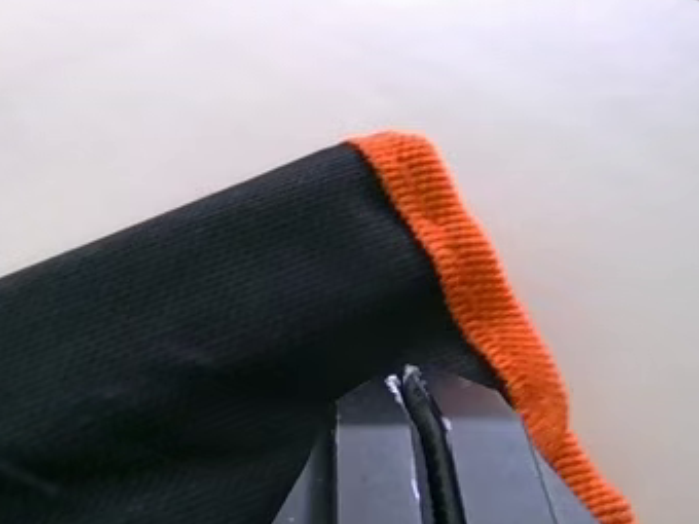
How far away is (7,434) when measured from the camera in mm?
104

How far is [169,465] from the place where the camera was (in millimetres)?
100

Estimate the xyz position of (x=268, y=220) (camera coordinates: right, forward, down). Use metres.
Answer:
(-0.012, 0.118, -0.006)

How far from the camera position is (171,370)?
108 millimetres

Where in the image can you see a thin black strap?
(440, 473)

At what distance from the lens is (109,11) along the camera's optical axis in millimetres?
170

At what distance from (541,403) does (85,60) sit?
0.110 metres

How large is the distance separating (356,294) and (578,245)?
0.108 feet

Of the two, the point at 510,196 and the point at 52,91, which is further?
the point at 52,91

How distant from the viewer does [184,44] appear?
0.524 feet

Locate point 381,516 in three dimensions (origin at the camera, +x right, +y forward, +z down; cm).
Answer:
(0.3, 6.4, 2.1)

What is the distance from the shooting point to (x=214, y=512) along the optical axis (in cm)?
9.6

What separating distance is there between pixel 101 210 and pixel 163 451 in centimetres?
4.3

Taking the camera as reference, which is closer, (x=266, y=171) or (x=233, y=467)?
(x=233, y=467)

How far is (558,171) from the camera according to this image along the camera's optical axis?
5.06 inches

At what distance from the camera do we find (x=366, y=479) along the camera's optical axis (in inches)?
2.67

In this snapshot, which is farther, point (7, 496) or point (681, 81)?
point (681, 81)
